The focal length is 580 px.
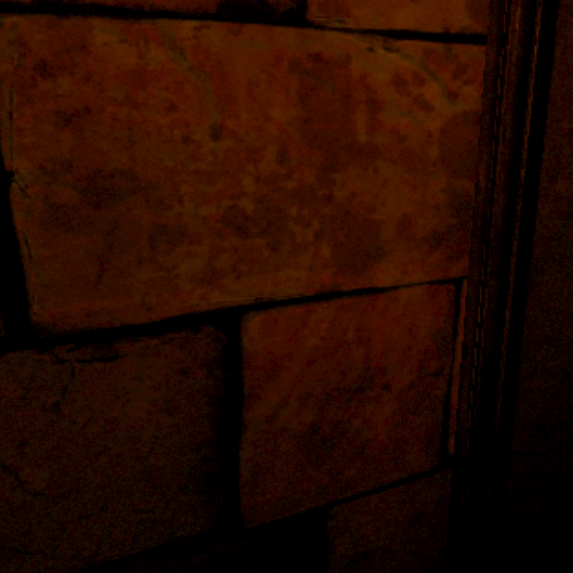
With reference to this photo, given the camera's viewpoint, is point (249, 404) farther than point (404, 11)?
Yes

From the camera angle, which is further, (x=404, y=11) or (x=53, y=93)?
(x=404, y=11)

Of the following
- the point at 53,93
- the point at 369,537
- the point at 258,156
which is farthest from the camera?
the point at 369,537

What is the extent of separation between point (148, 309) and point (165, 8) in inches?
27.3

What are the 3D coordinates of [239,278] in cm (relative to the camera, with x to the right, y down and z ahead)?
(-11, -3, 153)

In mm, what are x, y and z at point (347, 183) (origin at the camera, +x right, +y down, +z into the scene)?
(168, -279, 1539)

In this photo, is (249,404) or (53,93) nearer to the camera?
(53,93)

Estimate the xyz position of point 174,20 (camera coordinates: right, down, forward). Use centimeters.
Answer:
(-24, -58, 128)

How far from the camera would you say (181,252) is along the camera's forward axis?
1461 mm

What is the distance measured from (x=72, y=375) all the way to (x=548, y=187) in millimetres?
1356

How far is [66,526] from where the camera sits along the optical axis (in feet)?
5.29

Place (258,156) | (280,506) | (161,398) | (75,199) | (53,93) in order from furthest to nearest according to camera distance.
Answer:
(280,506) → (161,398) → (258,156) → (75,199) → (53,93)

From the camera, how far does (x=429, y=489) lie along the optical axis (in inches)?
79.8

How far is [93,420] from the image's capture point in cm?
154

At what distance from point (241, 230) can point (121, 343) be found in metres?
0.39

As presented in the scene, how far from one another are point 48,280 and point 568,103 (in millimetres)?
1419

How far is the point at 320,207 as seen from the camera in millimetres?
1537

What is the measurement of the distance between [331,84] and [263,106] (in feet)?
0.61

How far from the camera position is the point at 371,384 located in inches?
70.5

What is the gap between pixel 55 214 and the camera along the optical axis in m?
1.34

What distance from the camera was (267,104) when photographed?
1400 millimetres

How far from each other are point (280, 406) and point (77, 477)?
0.52 m

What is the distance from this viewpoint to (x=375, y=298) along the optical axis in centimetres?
169
